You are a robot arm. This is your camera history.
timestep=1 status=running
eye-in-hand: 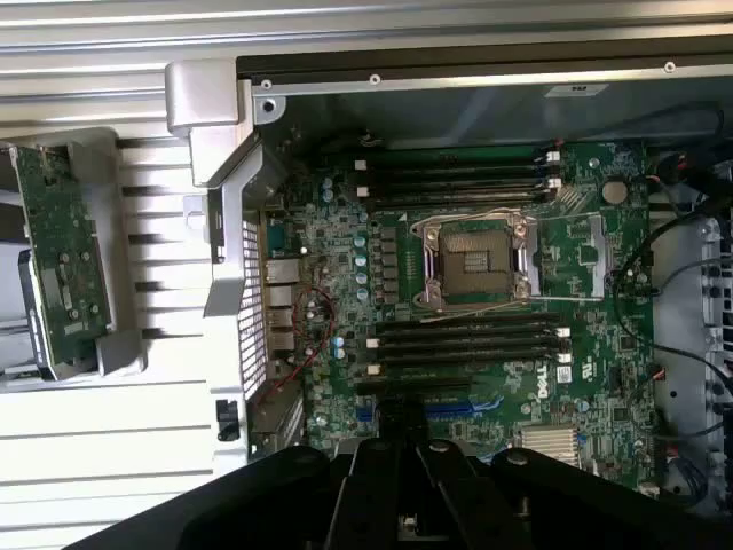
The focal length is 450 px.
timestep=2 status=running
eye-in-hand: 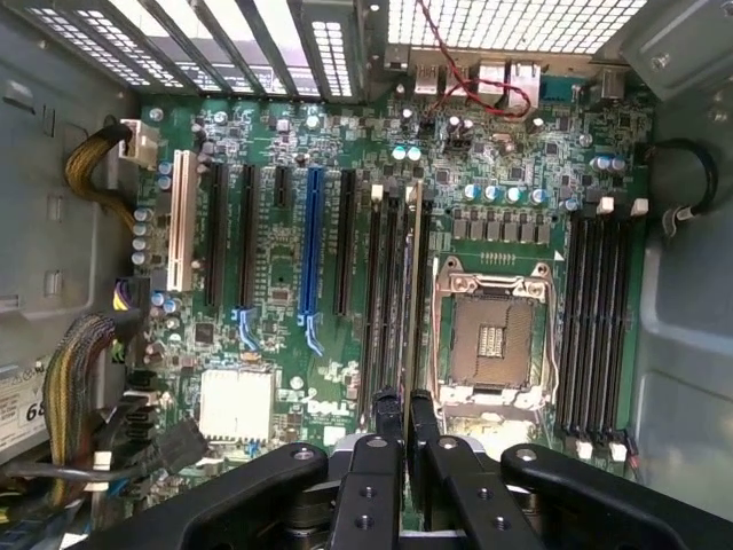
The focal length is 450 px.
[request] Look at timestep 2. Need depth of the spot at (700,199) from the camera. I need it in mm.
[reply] 235 millimeters
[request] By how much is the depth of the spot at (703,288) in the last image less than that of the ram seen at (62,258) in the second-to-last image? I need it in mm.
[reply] 83 millimeters
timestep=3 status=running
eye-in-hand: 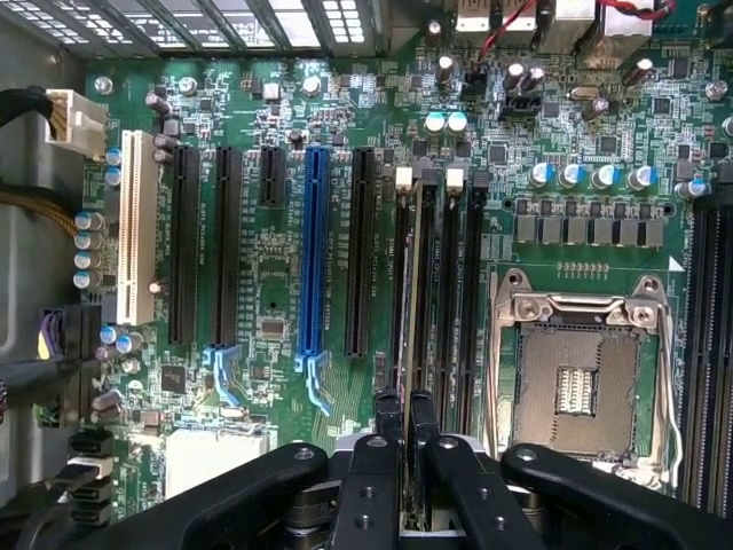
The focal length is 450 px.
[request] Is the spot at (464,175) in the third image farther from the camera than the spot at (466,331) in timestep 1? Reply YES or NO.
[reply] NO
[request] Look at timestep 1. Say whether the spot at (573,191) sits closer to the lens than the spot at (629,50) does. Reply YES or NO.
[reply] NO
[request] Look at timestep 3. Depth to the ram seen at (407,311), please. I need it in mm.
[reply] 196 millimeters
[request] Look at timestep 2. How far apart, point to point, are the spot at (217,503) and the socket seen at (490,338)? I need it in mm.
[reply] 226 millimeters
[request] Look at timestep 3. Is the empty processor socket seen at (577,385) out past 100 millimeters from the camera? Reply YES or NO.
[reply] YES
